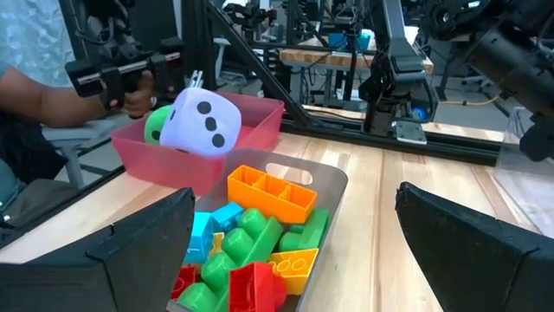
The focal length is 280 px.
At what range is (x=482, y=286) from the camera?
0.070 m

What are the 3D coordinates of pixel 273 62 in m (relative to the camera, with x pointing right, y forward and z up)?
(-0.013, 1.699, 0.549)

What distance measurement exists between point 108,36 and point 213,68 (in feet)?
0.759

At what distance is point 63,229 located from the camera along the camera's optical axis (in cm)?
32.4

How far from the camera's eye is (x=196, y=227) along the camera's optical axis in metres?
0.247

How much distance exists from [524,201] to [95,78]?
59.8 centimetres

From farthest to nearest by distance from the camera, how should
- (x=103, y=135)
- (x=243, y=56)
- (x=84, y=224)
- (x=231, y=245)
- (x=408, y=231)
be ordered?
(x=103, y=135) → (x=243, y=56) → (x=84, y=224) → (x=231, y=245) → (x=408, y=231)

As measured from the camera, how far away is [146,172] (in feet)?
1.319

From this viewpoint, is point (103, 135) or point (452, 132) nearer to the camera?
point (452, 132)

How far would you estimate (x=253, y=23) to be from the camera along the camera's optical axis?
171.8 centimetres

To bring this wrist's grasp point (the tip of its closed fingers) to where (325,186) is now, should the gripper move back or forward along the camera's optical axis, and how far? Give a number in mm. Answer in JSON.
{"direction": "forward", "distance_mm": 204}

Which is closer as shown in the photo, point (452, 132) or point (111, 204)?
point (111, 204)

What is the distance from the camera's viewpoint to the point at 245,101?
56.6 centimetres

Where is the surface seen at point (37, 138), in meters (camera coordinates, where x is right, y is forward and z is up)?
(-0.585, 0.691, 0.040)

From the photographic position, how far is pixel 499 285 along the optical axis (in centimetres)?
6.5

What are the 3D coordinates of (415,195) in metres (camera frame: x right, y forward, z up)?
(0.048, 0.096, -0.014)

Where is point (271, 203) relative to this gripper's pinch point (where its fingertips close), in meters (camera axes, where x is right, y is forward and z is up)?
(-0.015, 0.184, -0.032)

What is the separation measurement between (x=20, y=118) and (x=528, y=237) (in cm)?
87.6

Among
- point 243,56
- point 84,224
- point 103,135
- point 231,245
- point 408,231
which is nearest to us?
point 408,231

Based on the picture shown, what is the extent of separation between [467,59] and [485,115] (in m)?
3.167

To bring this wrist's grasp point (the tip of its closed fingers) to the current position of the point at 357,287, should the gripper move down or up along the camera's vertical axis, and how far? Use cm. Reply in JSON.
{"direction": "down", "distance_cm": 10.8}

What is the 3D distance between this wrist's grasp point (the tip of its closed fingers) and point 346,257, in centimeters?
22.1

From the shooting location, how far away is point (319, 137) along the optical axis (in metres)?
0.557

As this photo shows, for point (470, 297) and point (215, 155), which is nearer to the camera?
point (470, 297)

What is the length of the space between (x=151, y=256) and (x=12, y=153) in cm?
83.1

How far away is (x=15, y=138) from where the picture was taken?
661 mm

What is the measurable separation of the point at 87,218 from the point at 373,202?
0.362m
